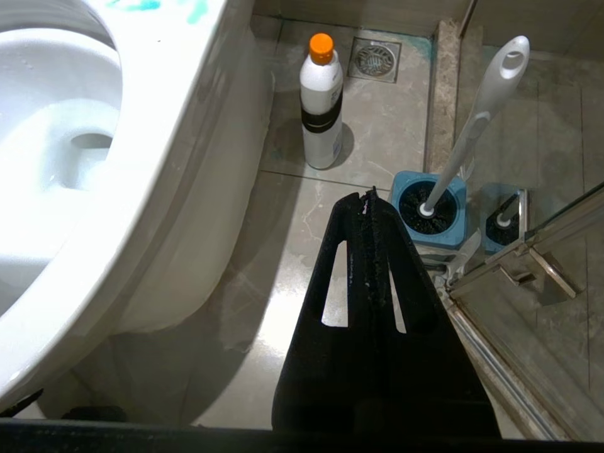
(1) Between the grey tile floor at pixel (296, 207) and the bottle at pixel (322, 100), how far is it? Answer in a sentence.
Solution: distance from the bottle at pixel (322, 100) to the grey tile floor at pixel (296, 207) is roughly 21.9 centimeters
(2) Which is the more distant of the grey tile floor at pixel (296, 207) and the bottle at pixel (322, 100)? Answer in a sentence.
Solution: Given the grey tile floor at pixel (296, 207) and the bottle at pixel (322, 100), the farther one from the lens is the grey tile floor.
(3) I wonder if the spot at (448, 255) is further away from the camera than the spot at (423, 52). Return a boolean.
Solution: false
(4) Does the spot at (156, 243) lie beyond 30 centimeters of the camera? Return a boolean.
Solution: true
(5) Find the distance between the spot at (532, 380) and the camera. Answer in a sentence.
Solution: The estimated depth of the spot at (532, 380) from the camera is 56.4 centimeters.
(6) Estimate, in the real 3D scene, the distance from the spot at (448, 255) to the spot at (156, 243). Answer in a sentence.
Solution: The Euclidean distance from the spot at (448, 255) to the spot at (156, 243) measures 40.1 centimeters.
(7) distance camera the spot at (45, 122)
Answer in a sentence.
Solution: The z-distance from the camera to the spot at (45, 122) is 51.9 centimeters.
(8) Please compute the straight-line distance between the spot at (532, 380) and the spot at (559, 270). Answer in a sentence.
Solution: The straight-line distance between the spot at (532, 380) and the spot at (559, 270) is 31.0 centimeters.
